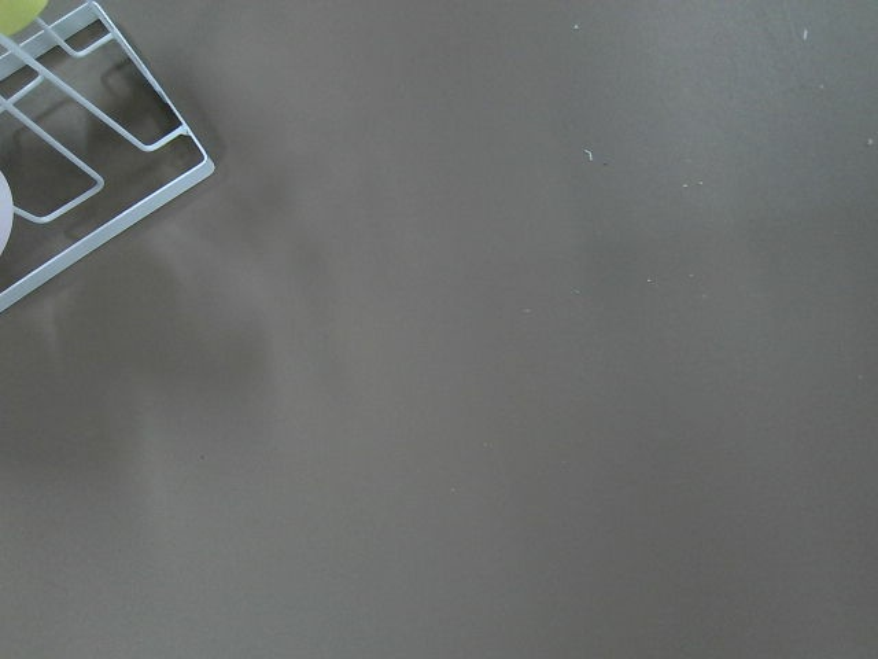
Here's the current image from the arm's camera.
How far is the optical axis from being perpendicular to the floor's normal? 80 degrees
